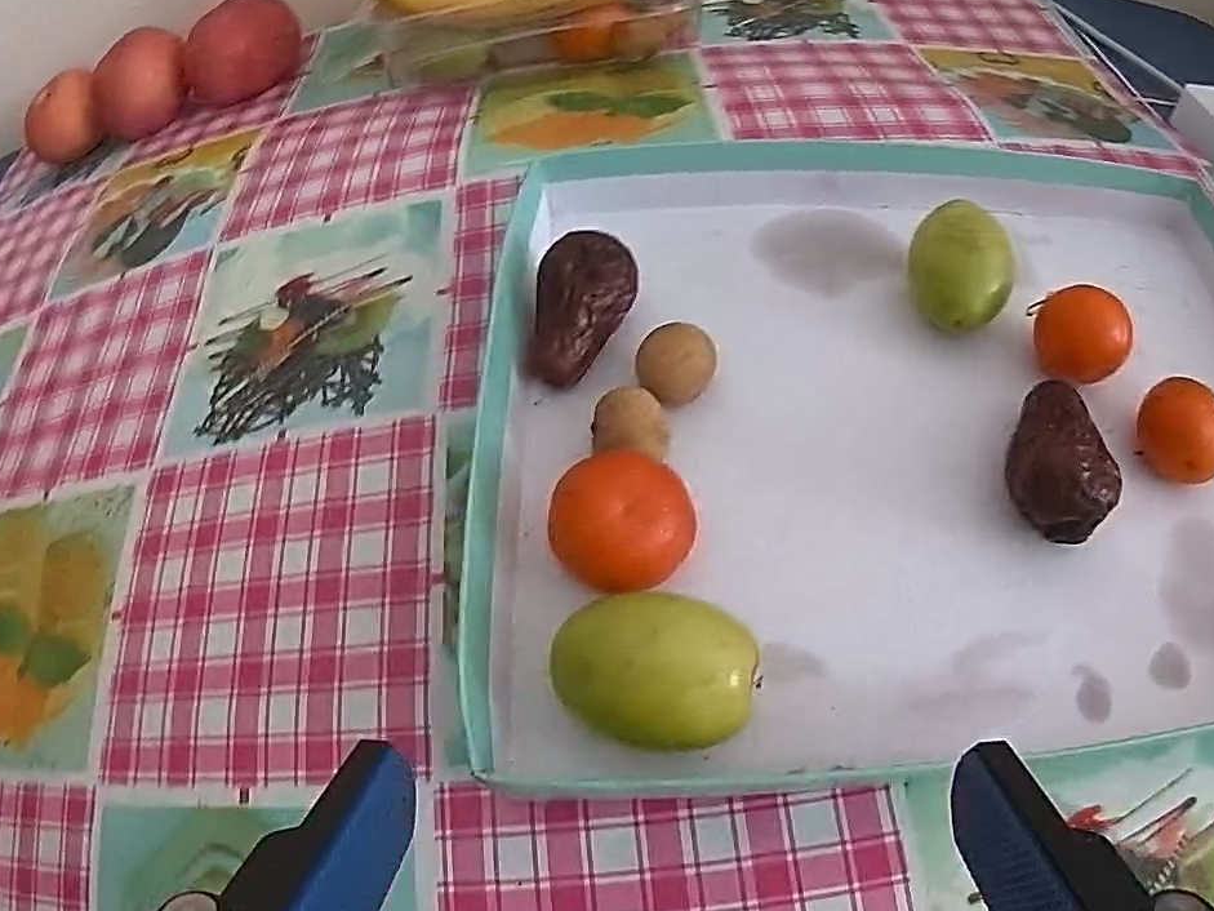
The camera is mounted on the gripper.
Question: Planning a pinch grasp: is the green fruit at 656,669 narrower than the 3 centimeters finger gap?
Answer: No

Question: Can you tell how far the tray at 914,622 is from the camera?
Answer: Approximately 21.6 centimeters.

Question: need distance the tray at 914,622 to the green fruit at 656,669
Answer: That's roughly 8.0 centimeters.

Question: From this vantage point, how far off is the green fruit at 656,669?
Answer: Somewhere near 18.1 centimeters.

